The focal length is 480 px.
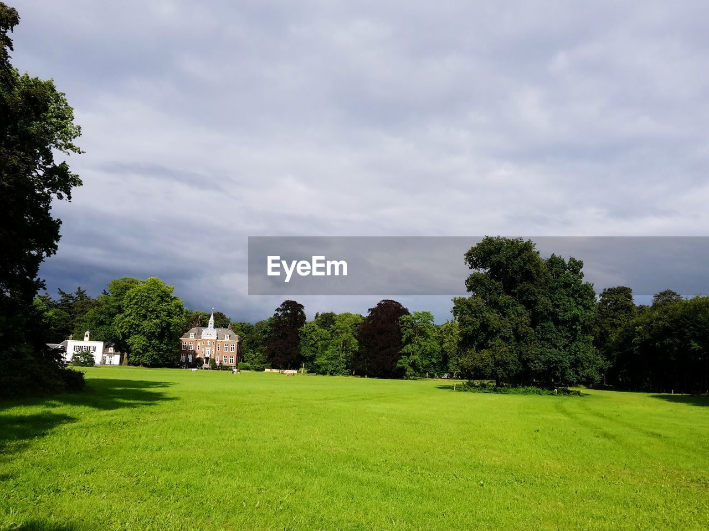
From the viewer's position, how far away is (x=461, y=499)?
388 inches

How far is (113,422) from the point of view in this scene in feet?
55.6

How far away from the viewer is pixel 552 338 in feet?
167

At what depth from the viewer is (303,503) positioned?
29.9ft

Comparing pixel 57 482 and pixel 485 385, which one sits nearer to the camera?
pixel 57 482

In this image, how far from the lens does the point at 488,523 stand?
8555mm

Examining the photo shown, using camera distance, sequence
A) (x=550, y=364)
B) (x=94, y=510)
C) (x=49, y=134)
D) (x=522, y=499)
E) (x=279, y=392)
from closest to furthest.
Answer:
(x=94, y=510) < (x=522, y=499) < (x=49, y=134) < (x=279, y=392) < (x=550, y=364)

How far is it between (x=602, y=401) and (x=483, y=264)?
20.0m

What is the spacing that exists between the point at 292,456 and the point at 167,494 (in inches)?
177

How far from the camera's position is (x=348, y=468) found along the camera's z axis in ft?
39.6

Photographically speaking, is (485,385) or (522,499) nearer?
(522,499)

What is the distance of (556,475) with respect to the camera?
12.3 meters

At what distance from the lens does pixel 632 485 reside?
11578 millimetres

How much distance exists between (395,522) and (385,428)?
1130 cm

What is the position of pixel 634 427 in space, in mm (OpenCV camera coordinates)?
(13443, 7778, 22844)

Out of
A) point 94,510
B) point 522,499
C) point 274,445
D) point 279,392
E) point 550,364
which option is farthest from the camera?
point 550,364

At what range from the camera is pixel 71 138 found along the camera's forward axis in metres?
28.0

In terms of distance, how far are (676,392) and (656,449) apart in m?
64.1

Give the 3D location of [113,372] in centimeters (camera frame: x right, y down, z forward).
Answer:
(-3121, 1387, 6156)

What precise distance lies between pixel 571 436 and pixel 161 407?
18444mm

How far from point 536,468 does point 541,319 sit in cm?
4243

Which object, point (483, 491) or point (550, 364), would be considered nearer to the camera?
point (483, 491)

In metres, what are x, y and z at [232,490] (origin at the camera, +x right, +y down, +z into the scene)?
(-2.49, 4.60, 9.72)
